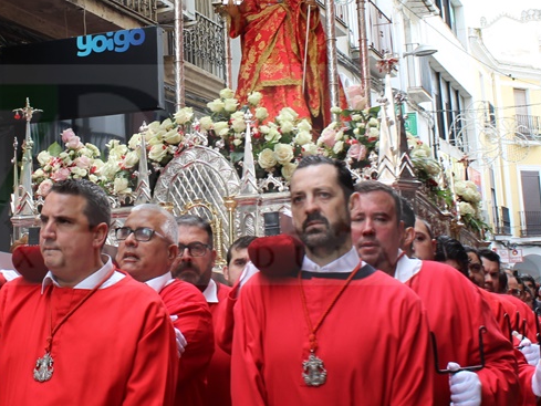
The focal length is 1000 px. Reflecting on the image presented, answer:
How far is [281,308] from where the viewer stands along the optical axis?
10.7 feet

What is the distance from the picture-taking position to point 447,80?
31029 millimetres

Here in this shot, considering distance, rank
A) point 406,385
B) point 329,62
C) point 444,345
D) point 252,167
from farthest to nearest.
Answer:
point 329,62 > point 252,167 > point 444,345 > point 406,385

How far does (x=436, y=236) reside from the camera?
661 centimetres

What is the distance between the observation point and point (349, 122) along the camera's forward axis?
22.7 ft

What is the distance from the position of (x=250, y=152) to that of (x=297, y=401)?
353 centimetres

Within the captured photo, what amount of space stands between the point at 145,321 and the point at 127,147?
159 inches

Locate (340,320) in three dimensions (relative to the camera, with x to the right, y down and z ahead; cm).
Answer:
(22, 37, 317)

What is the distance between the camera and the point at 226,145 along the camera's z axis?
6957 millimetres

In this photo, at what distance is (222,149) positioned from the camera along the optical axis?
274 inches

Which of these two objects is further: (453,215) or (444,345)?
(453,215)

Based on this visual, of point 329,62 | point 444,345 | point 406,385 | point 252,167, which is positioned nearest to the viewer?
point 406,385

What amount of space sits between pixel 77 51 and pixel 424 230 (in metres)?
5.72

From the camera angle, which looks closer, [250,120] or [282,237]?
[282,237]

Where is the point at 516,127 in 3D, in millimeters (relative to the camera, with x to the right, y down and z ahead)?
(5167, -1600, 21652)

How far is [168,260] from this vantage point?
14.4 ft

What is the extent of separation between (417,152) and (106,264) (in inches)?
151

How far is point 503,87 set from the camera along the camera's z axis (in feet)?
113

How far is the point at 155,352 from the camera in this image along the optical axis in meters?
3.29

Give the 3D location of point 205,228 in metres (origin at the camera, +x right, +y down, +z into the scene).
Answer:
(-0.31, 0.12, 4.79)

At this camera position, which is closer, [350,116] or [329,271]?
[329,271]

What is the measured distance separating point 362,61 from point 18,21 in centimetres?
399

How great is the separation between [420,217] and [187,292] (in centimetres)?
298
